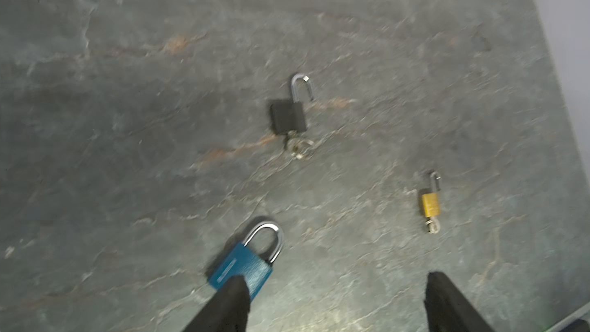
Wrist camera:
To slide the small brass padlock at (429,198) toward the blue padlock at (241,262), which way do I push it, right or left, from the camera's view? Left
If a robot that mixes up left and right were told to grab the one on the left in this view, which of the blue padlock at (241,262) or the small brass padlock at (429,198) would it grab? The small brass padlock
